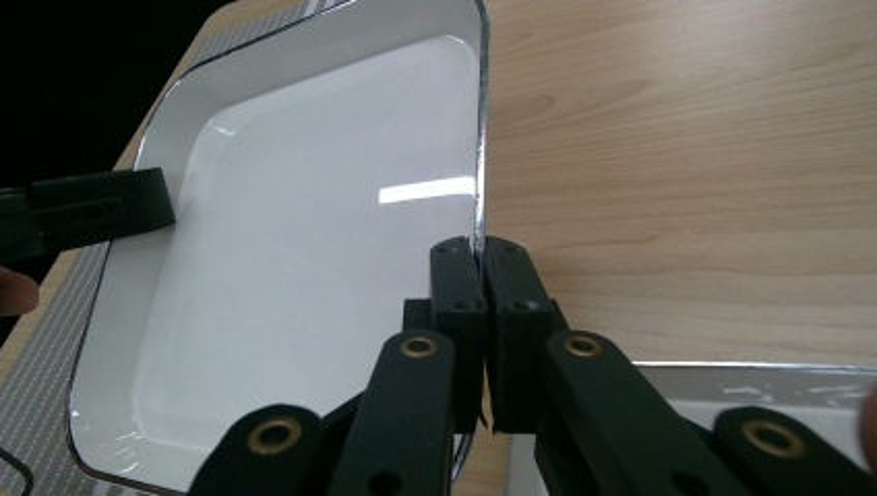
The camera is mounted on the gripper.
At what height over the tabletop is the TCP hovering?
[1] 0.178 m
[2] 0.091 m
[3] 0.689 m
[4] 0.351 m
[2]
